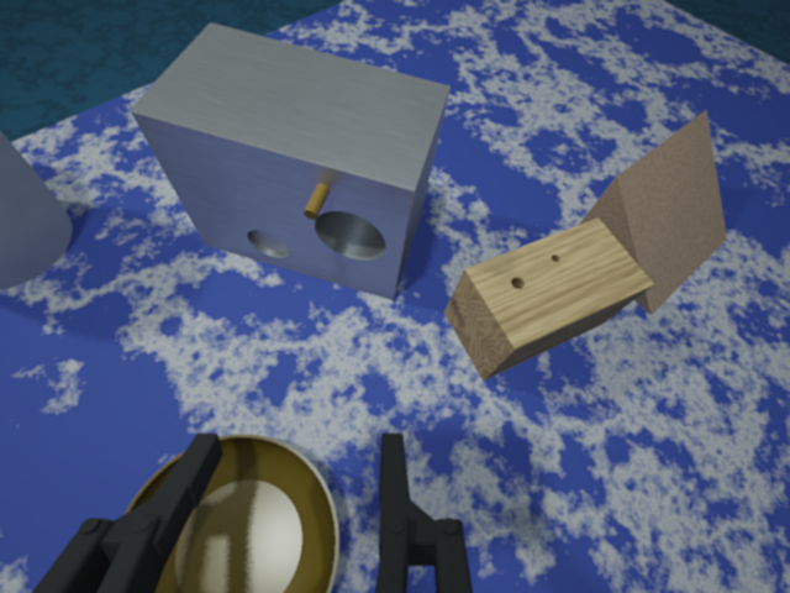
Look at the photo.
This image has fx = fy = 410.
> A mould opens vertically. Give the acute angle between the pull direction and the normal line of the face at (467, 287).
89°
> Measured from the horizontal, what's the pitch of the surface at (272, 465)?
39°
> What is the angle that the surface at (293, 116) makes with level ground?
0°
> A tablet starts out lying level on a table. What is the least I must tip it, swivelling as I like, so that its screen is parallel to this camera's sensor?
28°
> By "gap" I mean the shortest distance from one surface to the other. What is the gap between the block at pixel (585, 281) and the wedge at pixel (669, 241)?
2 cm
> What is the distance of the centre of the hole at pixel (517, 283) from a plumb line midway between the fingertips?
12 cm
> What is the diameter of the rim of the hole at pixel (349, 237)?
4 cm
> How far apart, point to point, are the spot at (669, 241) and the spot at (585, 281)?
10 cm
